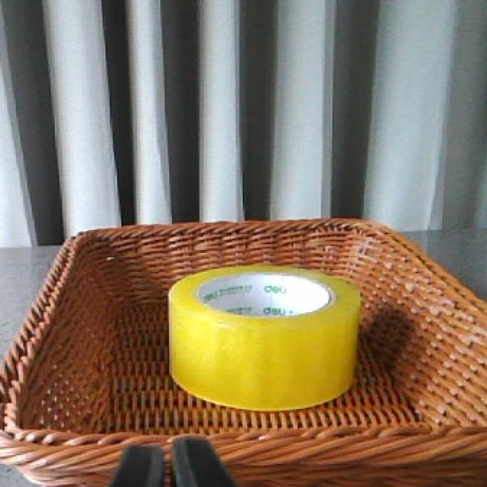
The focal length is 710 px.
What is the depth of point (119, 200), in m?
0.79
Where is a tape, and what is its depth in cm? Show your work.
Location: (262, 334)
Endpoints: (169, 337), (356, 337)
Apparent size = 356 - 169 = 187 px
Physical size ≈ 10.7 cm
Distance from the camera = focal length × physical size / apparent size = 710 × 10.7 / 187 = 40.6 cm
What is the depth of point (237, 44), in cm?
71.2
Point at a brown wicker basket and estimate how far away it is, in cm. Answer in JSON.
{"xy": [461, 406], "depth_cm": 34.9}
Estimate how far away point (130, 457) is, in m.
0.10
